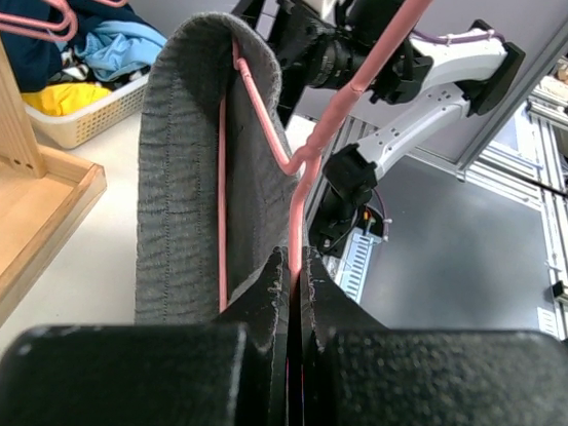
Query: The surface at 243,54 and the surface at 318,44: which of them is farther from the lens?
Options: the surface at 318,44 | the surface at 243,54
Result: the surface at 318,44
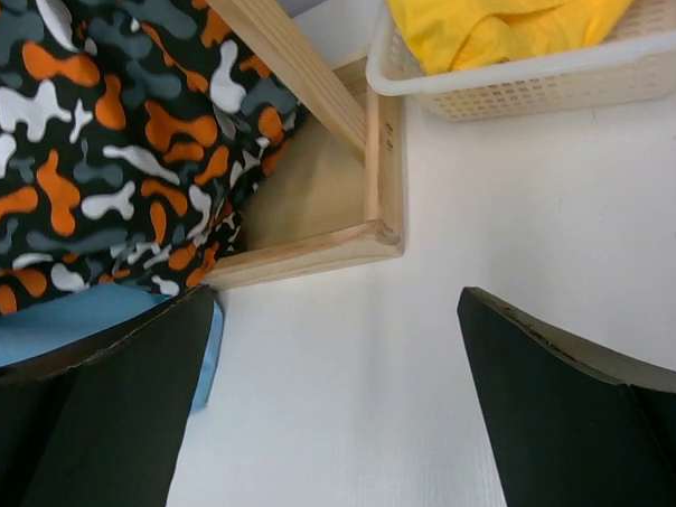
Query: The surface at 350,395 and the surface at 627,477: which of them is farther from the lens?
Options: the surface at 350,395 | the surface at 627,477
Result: the surface at 350,395
